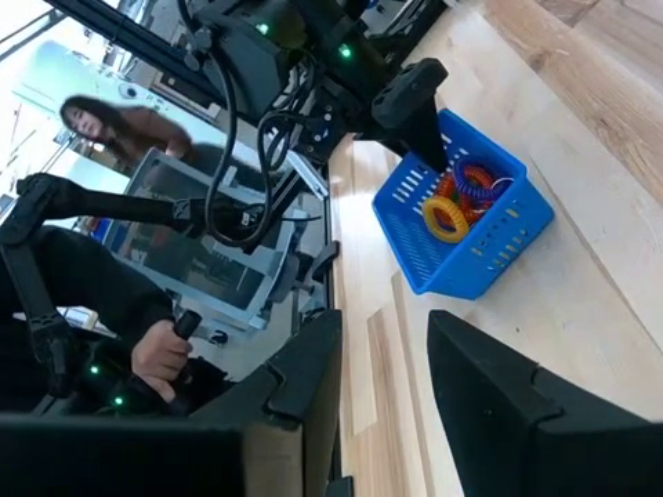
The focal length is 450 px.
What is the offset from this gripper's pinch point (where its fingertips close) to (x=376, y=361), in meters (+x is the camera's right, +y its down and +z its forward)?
(0.029, 0.087, 0.314)

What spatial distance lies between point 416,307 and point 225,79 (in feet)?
0.808

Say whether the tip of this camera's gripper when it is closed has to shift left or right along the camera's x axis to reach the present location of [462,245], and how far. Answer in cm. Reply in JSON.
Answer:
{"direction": "right", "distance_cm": 7.4}

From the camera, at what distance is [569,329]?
27.1cm

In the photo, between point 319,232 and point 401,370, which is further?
point 319,232

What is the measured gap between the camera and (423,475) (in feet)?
1.045

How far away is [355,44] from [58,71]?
391.1 centimetres

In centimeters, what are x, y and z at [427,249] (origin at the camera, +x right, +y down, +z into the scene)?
(8.6, 0.1, 39.8)

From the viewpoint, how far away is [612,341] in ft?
0.806

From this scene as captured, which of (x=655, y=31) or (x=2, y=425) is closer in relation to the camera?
(x=2, y=425)

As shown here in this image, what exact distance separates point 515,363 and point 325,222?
0.608 meters

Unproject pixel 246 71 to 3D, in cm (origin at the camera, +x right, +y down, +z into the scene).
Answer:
(-5.8, -12.2, 31.1)

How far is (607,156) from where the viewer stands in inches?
11.82

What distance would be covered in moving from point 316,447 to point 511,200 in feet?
0.842

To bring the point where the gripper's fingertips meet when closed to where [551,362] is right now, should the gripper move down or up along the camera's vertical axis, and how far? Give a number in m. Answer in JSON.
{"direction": "down", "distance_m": 0.051}

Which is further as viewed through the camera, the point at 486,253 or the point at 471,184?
the point at 471,184

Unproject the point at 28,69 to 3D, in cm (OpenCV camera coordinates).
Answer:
(-224.5, -132.6, 338.2)

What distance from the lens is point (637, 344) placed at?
234 mm

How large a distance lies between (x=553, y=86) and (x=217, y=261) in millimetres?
1579

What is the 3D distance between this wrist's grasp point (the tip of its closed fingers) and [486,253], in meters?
0.226

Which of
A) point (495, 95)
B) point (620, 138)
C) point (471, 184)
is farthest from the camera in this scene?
point (495, 95)

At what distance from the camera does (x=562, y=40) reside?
1.287 feet

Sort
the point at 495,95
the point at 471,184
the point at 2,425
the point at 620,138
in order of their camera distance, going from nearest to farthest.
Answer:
the point at 2,425
the point at 620,138
the point at 471,184
the point at 495,95

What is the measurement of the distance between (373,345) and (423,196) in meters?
0.153

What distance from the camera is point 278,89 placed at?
0.306 m

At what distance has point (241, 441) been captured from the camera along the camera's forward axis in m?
0.036

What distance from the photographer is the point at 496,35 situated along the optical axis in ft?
1.617
